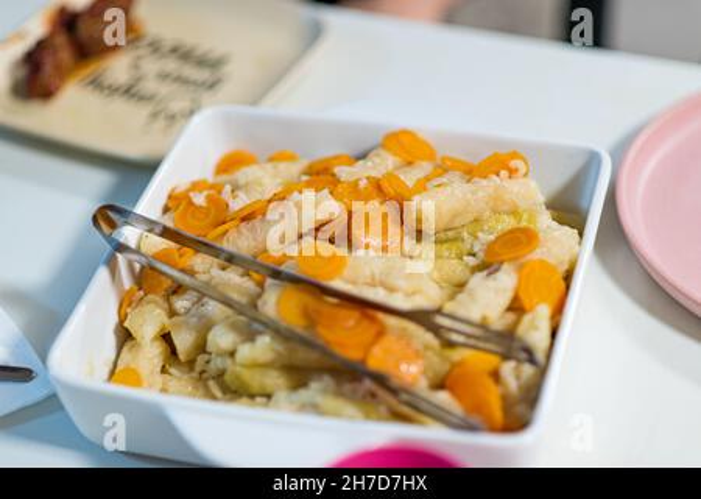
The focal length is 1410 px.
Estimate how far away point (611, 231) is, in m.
0.763
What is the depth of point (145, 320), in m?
0.664
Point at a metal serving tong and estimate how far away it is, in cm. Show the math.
Location: (429, 320)
Edges: (92, 220), (535, 364)
Size in pixels = √((535 - 92)² + (364 - 220)²) = 466 px
Actual size ≈ 20.2 cm
Depth = focal length · actual size / size in pixels = 1410 · 20.2 / 466 = 61.1 cm
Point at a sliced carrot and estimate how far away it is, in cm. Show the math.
Location: (477, 395)
Edges: (454, 367), (502, 428)
Size in pixels = √((502 - 454)² + (428 - 367)²) = 78 px
Actual size ≈ 3.3 cm
Depth = focal length · actual size / size in pixels = 1410 · 3.3 / 78 = 59.7 cm
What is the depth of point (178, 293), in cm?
68.2
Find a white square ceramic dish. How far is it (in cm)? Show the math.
Location: (296, 429)
Edges: (63, 401), (605, 191)
Size in pixels = √((605 - 63)² + (401 - 191)²) = 581 px
Actual size ≈ 25.9 cm
Depth = focal length · actual size / size in pixels = 1410 · 25.9 / 581 = 62.9 cm
